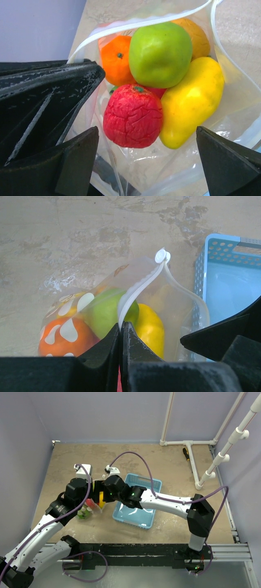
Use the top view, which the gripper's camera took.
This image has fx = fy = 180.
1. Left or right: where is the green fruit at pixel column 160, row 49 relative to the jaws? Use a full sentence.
To reach the green fruit at pixel column 160, row 49, the hand has to go right.
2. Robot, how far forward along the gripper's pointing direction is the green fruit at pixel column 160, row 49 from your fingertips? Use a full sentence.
In the gripper's forward direction, the gap from the tips to the green fruit at pixel column 160, row 49 measures 6.2 cm.
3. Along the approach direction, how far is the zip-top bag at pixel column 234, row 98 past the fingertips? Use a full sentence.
The approach depth from the fingertips to the zip-top bag at pixel column 234, row 98 is about 10.4 cm.
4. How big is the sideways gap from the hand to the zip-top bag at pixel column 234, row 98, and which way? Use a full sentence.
With respect to the gripper tips, the lateral displacement of the zip-top bag at pixel column 234, row 98 is 13.1 cm to the right.
